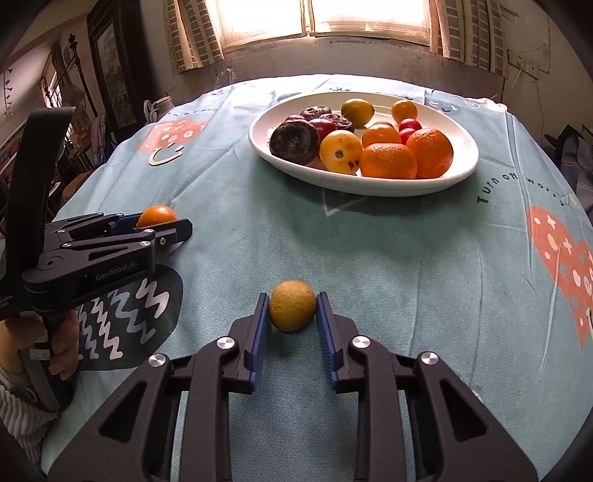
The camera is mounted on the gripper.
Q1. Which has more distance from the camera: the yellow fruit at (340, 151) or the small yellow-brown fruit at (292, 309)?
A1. the yellow fruit

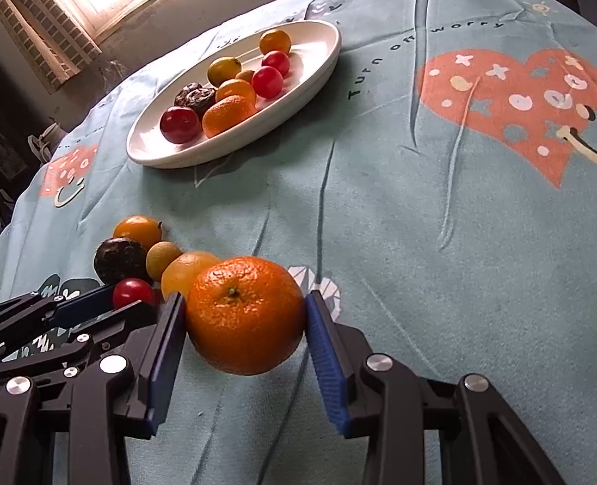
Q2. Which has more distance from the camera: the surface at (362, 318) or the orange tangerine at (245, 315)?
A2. the surface at (362, 318)

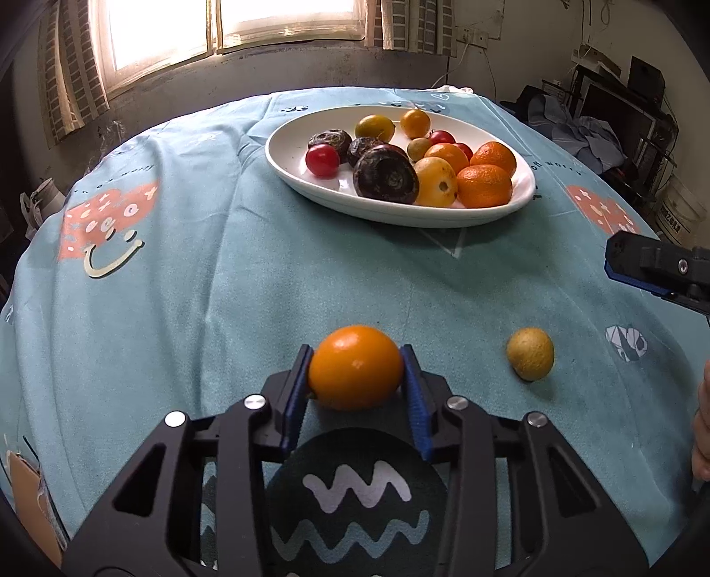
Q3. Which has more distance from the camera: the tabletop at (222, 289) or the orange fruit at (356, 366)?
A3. the tabletop

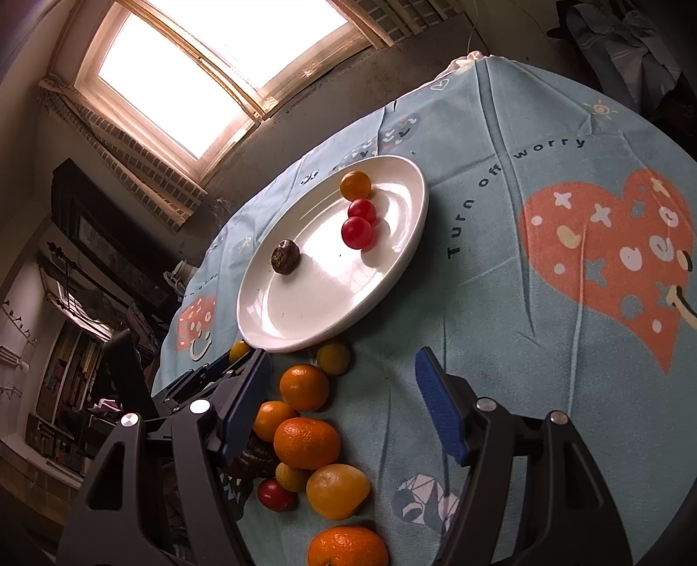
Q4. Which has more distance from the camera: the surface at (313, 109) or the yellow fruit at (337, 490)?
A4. the surface at (313, 109)

